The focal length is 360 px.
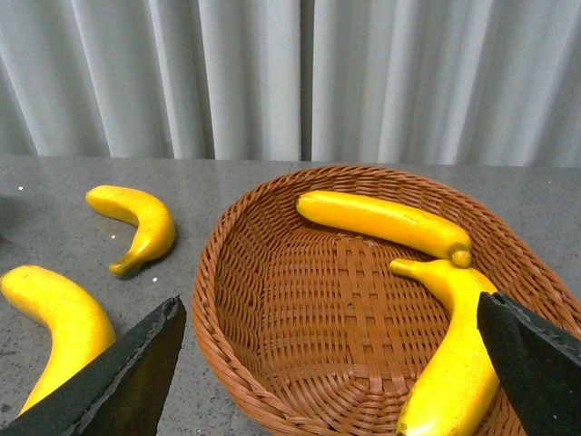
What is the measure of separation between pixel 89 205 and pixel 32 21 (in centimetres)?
33.0

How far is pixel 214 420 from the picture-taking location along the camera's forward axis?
0.759 ft

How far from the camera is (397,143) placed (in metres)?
0.624

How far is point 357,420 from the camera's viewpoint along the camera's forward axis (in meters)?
0.218

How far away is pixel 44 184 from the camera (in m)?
0.554

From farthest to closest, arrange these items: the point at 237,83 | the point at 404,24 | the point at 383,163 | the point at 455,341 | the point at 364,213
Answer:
the point at 383,163 → the point at 237,83 → the point at 404,24 → the point at 364,213 → the point at 455,341

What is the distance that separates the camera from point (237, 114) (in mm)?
621

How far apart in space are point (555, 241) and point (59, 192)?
0.660 metres

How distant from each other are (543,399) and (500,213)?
44.9 centimetres

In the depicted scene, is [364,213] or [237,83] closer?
[364,213]

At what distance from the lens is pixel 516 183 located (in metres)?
0.546

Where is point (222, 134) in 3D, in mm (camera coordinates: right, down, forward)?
(-120, -153, 632)

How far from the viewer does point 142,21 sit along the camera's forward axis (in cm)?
57.3

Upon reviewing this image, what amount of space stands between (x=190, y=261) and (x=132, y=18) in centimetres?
43.4

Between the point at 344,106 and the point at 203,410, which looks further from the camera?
the point at 344,106

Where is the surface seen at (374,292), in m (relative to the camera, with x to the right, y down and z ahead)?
(0.074, 0.062, 0.319)

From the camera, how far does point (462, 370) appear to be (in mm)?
200

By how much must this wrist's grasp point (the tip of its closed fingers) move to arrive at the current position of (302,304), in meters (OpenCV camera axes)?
(0.002, 0.047, 0.207)

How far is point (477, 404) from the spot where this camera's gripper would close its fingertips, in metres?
0.146

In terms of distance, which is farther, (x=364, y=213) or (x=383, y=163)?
(x=383, y=163)

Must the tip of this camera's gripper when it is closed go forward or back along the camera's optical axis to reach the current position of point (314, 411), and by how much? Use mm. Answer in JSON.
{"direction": "forward", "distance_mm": 122}

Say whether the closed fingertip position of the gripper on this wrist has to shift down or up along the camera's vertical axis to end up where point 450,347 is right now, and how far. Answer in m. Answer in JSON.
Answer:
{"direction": "down", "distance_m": 0.053}

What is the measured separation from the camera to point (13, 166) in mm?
620

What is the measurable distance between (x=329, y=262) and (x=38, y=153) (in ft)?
2.065

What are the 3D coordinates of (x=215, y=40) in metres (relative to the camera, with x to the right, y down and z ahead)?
(-0.116, -0.279, 0.551)

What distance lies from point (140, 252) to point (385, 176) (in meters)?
0.274

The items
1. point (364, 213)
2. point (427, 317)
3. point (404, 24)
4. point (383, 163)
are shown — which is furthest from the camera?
point (383, 163)
